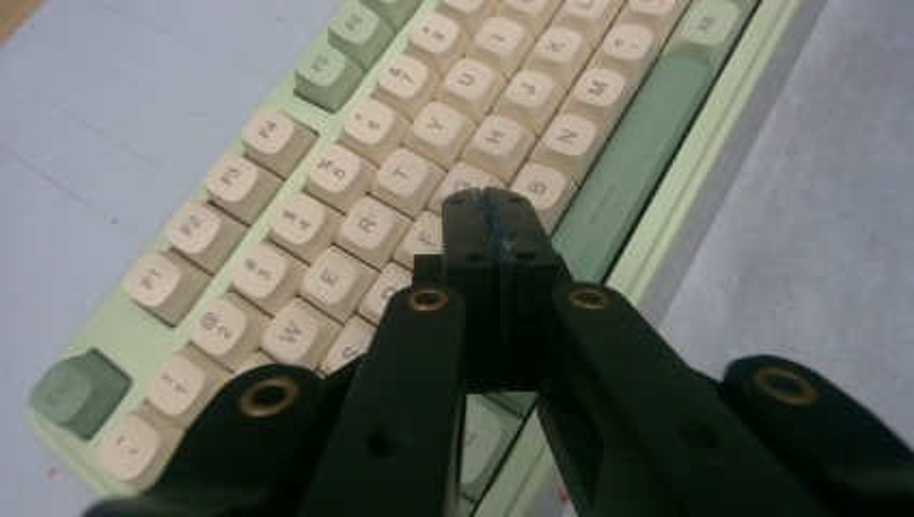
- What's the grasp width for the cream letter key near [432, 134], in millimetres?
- 18 millimetres
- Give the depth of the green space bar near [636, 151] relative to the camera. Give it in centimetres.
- 13.4 centimetres
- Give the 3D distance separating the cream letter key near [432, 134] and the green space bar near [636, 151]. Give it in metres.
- 0.061 metres
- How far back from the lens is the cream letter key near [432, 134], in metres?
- 0.144 metres
